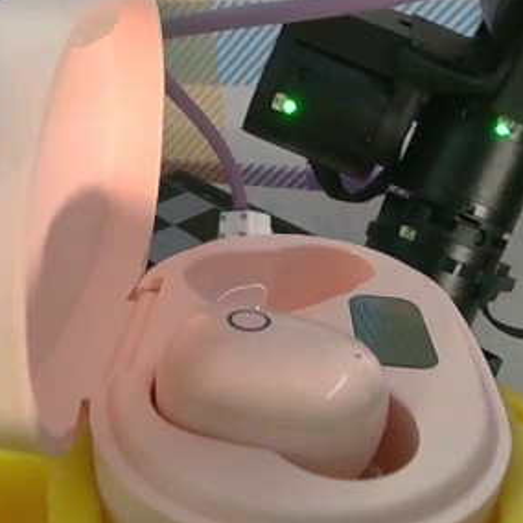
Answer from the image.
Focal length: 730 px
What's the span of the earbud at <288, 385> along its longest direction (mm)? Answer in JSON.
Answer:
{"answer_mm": 21}
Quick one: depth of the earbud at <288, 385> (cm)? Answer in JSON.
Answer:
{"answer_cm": 6.2}
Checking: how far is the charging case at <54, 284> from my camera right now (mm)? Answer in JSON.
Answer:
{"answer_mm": 79}
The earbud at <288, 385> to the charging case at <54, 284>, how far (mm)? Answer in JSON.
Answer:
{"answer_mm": 31}
